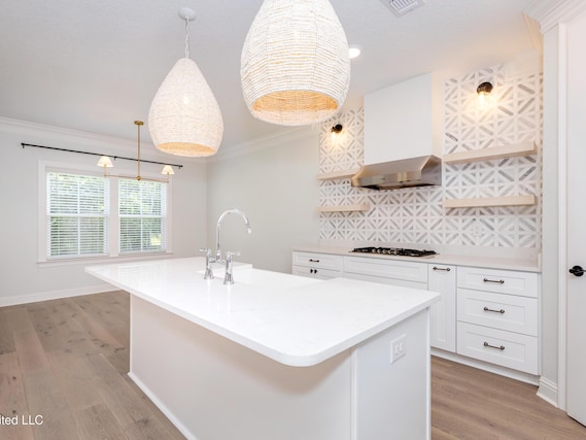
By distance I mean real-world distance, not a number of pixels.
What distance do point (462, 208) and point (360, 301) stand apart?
2.27 metres

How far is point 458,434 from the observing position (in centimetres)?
181

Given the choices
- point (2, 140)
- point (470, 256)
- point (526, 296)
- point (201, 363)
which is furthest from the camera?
point (2, 140)

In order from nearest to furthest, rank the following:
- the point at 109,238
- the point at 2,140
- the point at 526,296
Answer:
1. the point at 526,296
2. the point at 2,140
3. the point at 109,238

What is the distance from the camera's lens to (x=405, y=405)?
135cm

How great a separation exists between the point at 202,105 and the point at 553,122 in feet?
7.41

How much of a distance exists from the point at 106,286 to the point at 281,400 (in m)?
5.01

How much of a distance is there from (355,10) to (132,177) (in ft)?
15.2

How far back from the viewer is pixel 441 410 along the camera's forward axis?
2025 mm

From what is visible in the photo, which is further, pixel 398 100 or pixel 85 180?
pixel 85 180

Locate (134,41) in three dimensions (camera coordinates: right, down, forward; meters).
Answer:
(-1.26, -1.41, 2.43)

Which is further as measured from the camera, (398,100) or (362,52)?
(398,100)

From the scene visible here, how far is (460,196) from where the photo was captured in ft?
10.3

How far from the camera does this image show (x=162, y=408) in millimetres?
2006

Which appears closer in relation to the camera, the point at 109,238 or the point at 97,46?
the point at 97,46

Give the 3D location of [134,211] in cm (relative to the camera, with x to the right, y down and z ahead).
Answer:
(-284, -15, 550)

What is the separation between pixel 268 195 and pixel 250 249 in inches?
40.8

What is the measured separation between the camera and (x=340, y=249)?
3.79 meters

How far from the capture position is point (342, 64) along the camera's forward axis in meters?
1.23

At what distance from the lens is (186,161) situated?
20.4 ft

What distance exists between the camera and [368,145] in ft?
11.6

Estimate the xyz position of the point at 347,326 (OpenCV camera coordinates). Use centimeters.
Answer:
(19, 37, 109)

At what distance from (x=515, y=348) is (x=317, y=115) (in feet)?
7.54
